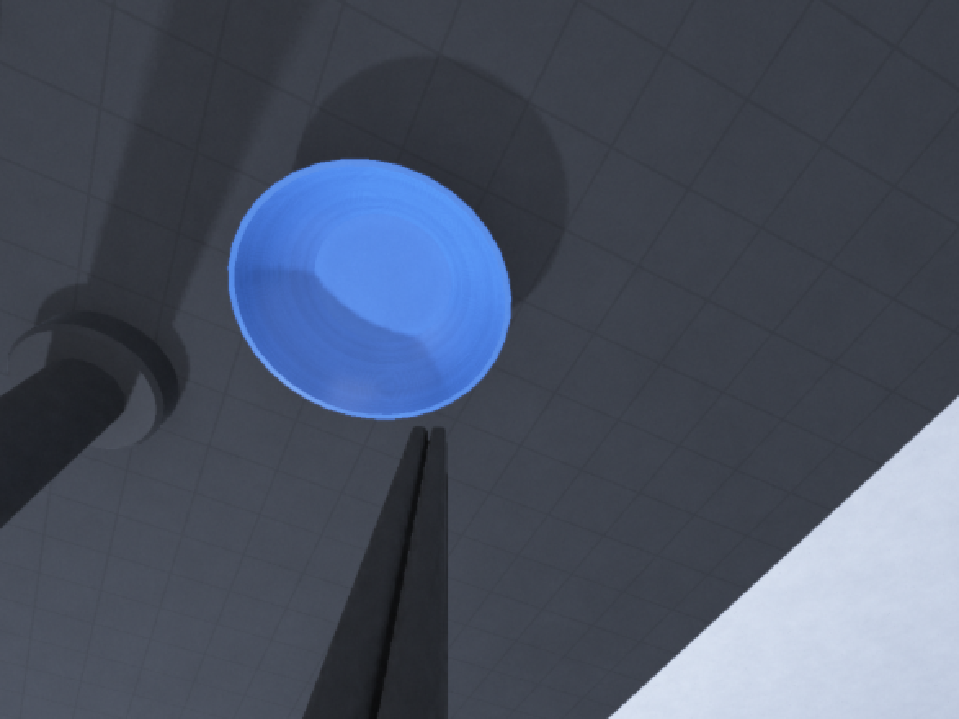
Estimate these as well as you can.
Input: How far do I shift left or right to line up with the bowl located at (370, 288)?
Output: Left by 2.3 inches.
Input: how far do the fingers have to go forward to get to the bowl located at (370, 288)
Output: 7.8 inches.
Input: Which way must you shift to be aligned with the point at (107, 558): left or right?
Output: Left.
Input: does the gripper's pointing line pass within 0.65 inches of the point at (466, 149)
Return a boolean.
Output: False
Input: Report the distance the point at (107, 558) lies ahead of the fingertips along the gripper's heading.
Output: 8.2 inches.
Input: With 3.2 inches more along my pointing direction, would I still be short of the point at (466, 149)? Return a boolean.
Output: True
